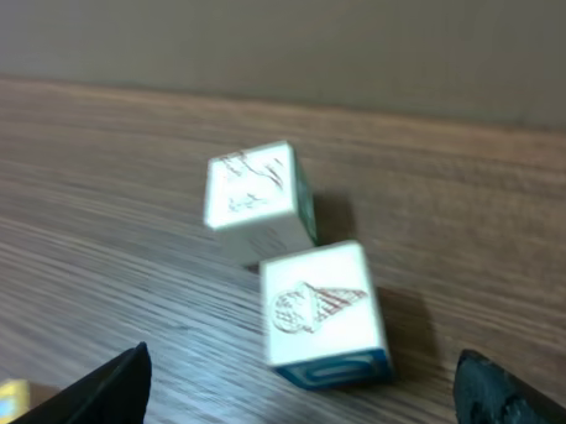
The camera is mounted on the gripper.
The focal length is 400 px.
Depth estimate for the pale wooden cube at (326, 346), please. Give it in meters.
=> 0.099
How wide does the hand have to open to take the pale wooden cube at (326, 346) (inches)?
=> 1.2
